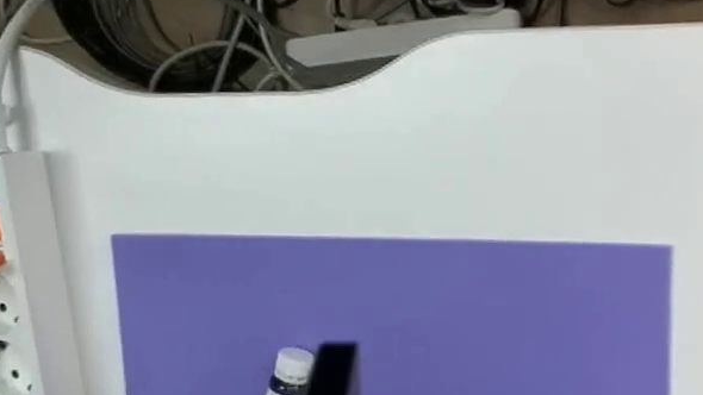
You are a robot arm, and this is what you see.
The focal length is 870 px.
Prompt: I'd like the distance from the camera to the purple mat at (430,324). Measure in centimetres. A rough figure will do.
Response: 49 cm

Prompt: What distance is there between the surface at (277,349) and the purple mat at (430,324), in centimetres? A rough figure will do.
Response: 10 cm

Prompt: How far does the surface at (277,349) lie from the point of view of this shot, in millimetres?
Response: 520 mm

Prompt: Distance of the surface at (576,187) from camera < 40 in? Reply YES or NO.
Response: YES

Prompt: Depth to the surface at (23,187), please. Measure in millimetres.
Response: 529 mm

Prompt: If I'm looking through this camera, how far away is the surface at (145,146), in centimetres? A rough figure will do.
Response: 53 cm

